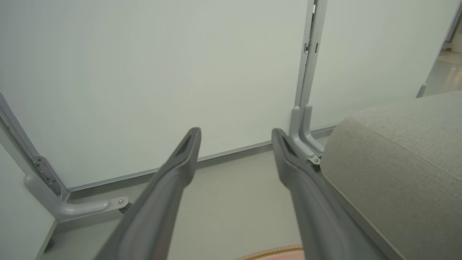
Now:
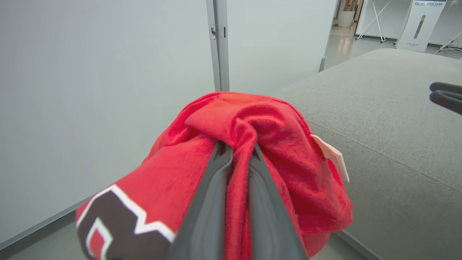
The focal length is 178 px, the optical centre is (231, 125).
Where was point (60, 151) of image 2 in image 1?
[171, 122]
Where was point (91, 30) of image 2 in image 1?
[214, 38]
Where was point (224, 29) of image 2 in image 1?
[316, 45]
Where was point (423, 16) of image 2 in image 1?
out of view
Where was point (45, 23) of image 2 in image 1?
[187, 30]
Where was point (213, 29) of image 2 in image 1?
[306, 44]
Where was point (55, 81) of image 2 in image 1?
[183, 72]
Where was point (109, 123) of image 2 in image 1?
[207, 110]
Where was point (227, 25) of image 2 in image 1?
[320, 42]
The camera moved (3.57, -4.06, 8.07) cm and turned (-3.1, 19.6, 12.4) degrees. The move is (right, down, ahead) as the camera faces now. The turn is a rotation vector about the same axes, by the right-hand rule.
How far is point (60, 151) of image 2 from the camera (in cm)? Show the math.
Match in image 1: (171, 122)
Lens distortion: too large to triangulate
Depth by eye ≈ 44.2 cm
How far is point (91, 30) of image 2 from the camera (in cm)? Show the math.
Match in image 1: (214, 38)
Lens distortion: too large to triangulate
Depth by eye ≈ 39.6 cm
